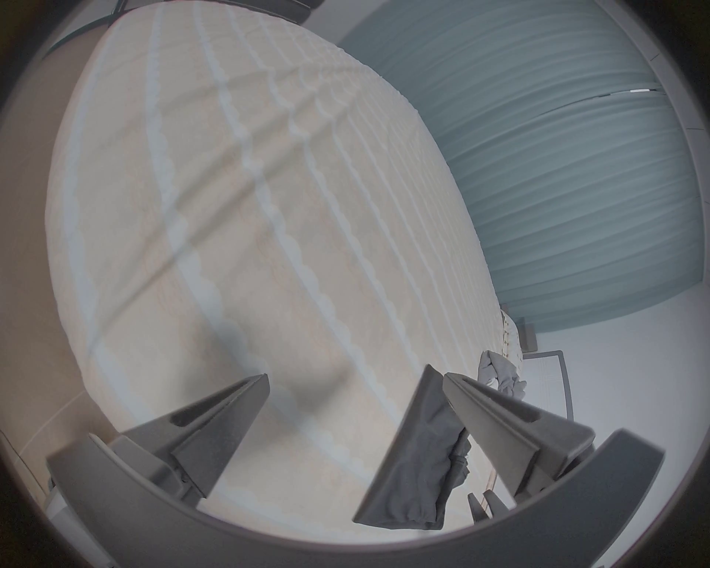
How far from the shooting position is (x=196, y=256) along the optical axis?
0.332 feet

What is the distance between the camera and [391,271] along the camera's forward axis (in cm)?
25.1

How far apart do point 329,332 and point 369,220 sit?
0.504 feet

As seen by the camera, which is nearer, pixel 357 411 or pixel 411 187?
pixel 357 411

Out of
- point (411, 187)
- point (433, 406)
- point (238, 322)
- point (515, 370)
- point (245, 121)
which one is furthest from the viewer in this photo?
point (515, 370)

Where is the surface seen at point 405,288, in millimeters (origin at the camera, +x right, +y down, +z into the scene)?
(72, 6, 267)

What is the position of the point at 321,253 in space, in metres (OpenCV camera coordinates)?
(-0.031, -0.029, 0.177)

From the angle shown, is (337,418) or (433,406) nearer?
(337,418)

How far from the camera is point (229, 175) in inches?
4.85

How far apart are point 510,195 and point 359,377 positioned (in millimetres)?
1618

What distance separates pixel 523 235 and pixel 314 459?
1727 mm

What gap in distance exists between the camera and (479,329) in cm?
57.2

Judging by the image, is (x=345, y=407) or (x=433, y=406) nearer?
(x=345, y=407)

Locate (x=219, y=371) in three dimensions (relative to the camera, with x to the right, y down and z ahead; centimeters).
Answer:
(-8.3, 5.3, 9.6)

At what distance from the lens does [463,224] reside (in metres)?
0.763

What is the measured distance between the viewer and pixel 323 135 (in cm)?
21.2

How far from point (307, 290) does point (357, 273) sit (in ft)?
0.216

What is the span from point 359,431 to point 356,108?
52.1 centimetres

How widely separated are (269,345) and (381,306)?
133 millimetres

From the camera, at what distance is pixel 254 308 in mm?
123

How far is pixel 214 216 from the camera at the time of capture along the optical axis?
11.2cm

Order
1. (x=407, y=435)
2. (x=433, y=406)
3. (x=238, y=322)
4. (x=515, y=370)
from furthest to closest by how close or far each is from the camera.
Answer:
(x=515, y=370)
(x=433, y=406)
(x=407, y=435)
(x=238, y=322)

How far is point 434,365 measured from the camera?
0.288 metres
